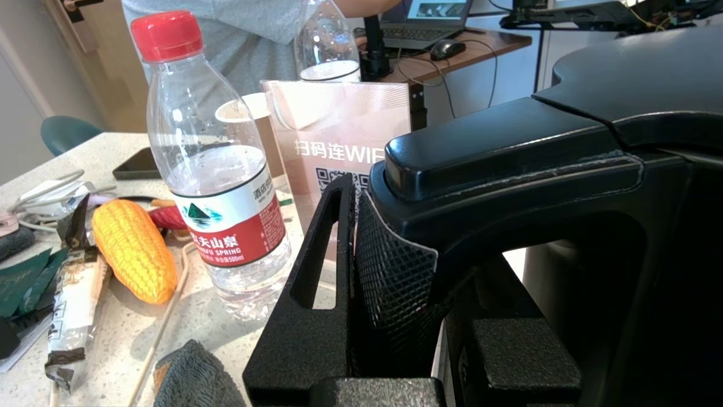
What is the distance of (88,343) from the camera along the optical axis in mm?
272

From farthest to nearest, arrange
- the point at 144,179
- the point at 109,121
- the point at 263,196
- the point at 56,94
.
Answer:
the point at 109,121
the point at 56,94
the point at 144,179
the point at 263,196

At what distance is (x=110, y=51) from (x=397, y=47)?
5.370 feet

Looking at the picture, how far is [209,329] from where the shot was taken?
0.979 feet

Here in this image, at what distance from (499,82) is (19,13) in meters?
1.947

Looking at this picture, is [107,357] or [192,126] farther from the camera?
[107,357]

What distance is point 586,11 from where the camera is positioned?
111.9 centimetres

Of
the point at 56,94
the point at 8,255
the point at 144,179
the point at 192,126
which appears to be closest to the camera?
the point at 192,126

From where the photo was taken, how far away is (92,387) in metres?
0.263

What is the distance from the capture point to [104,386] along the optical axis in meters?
0.263

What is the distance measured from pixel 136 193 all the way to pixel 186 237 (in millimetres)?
165

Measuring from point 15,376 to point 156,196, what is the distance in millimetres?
247

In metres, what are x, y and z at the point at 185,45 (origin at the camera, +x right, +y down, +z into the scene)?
(-0.093, -0.084, 0.207)

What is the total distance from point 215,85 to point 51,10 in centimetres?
211.8

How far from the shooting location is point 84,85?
1.867 m

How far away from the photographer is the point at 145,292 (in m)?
0.308

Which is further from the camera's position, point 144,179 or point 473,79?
point 473,79

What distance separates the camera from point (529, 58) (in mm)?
1408

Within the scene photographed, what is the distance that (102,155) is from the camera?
0.627 metres

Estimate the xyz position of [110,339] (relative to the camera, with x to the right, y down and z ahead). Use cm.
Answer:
(-19.6, 10.6, 29.8)

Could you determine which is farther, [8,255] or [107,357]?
[8,255]

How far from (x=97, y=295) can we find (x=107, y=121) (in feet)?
6.810

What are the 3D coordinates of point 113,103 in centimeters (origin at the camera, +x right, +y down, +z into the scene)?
(-130.1, -52.8, 203.9)
